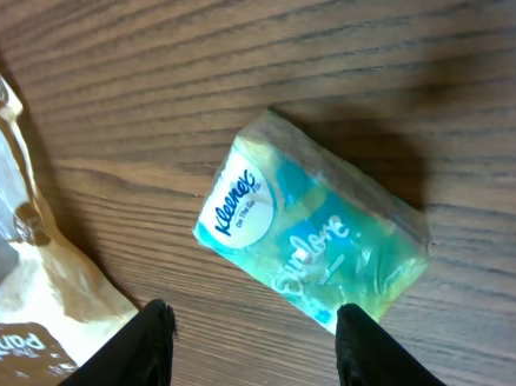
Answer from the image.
Prompt: Does the small teal packet show up to the right of the hand in the frame?
Response: Yep.

Prompt: Find the bag at <38, 312> in the image. Is the white label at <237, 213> to the right or left of it?
Response: right

Prompt: Would getting the small teal packet to the bag at <38, 312> involve moving it closer to the camera or farther from the camera?
Response: farther

Prompt: On the screen, which way vertically is the white label from the bag at <38, 312>? Up or down?
Response: up

Prompt: Does the small teal packet need to move down or up in the image so that it reaches the bag at <38, 312>?
Response: down

Prompt: Moving 8 centimeters along the pointing direction, do the gripper's fingertips overshoot the white label?
Response: Yep.

